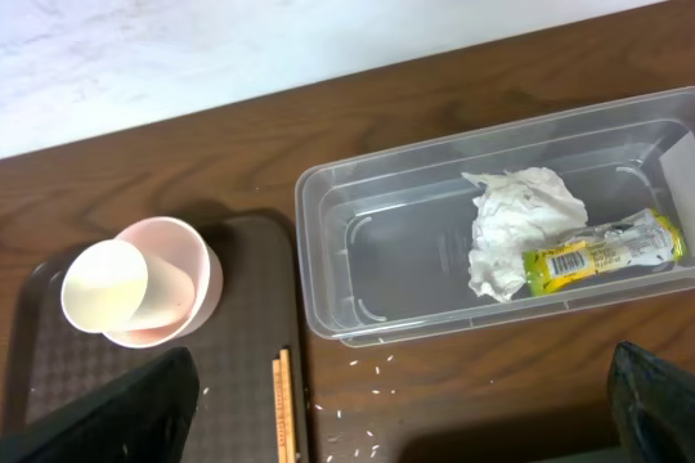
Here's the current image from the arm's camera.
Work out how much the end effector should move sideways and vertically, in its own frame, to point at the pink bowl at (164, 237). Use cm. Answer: You'd move 22.4 centimetres left and 10.2 centimetres down.
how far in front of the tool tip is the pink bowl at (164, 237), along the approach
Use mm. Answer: 288 millimetres along the approach axis.
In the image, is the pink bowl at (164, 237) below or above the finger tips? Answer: The pink bowl at (164, 237) appears above the finger tips in the image.
